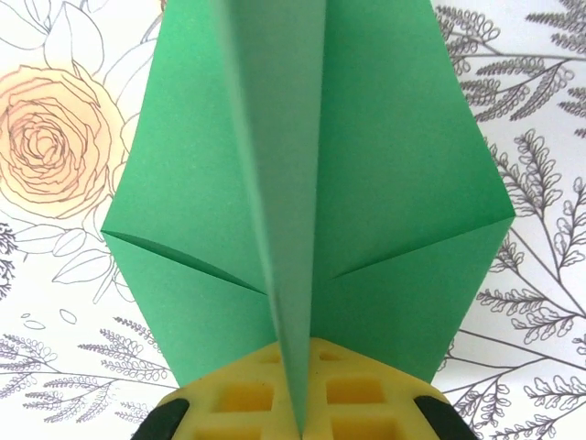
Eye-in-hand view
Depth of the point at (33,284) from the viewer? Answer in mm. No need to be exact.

97 mm

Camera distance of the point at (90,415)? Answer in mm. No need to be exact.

102 mm

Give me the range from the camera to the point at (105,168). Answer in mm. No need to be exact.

92 mm

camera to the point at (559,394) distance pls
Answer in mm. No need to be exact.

97 mm

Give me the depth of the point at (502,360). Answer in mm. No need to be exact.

96 mm

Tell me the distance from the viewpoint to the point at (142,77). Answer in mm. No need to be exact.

89 mm

